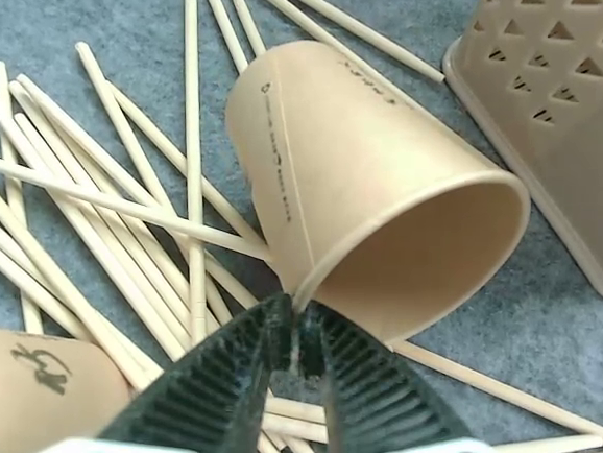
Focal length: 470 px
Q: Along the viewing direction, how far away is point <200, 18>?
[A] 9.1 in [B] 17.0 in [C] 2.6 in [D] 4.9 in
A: A
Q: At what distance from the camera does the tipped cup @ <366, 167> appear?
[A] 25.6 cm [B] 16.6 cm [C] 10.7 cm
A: C
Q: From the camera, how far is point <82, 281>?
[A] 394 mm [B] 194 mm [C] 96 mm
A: B
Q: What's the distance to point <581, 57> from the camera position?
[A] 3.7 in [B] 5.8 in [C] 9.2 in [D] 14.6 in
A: B
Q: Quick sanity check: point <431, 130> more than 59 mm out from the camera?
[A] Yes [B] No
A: A
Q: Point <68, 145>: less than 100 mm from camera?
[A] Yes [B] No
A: B
